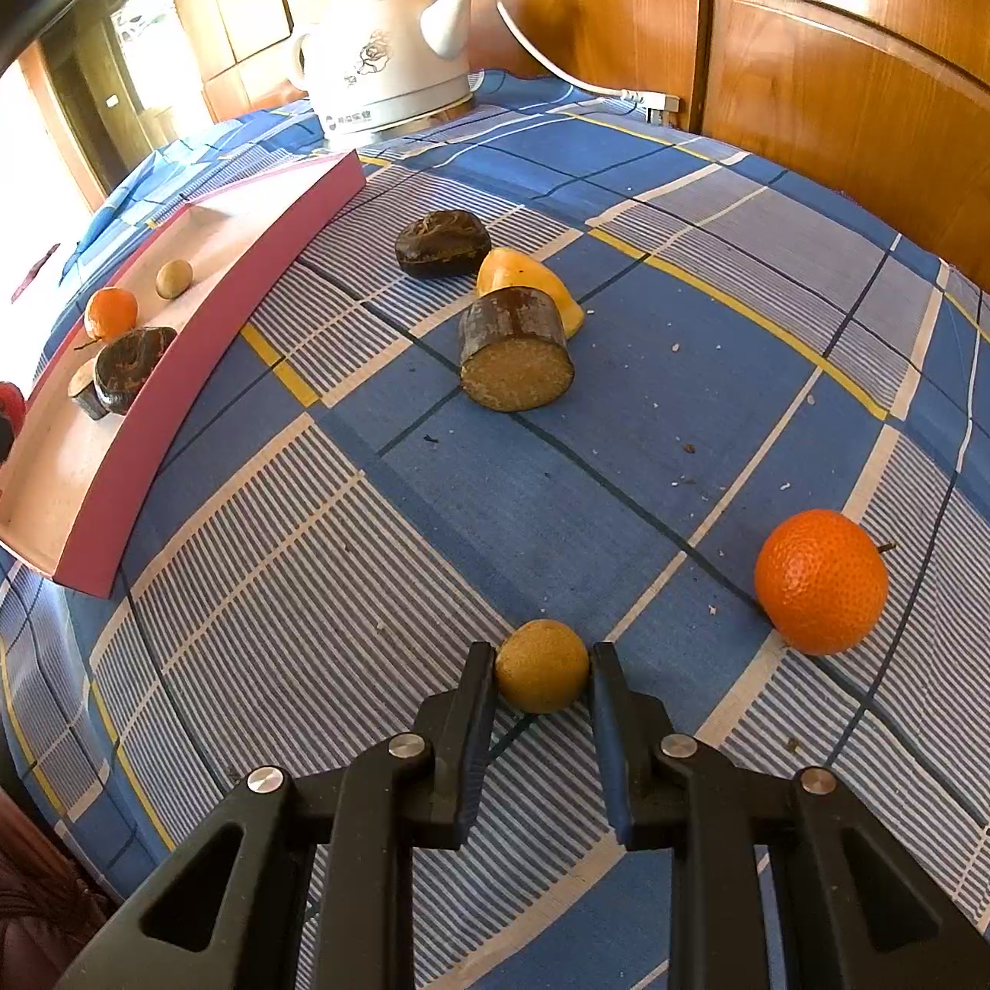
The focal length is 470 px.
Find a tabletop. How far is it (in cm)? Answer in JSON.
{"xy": [704, 366], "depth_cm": 16.3}
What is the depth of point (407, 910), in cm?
4.8
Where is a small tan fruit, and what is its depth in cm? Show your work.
Position in the image: (541, 665)
Opposite edges: (501, 695), (582, 641)
Apparent span = √((582 − 501)² + (695 − 641)²) = 97 px
True span ≈ 2.4 cm
Distance from the camera = focal length × true span ÷ apparent span = 470 × 2.4 ÷ 97 = 11.6 cm
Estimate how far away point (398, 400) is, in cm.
16.1
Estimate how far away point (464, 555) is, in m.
0.137
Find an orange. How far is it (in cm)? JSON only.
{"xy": [822, 583], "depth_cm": 9.9}
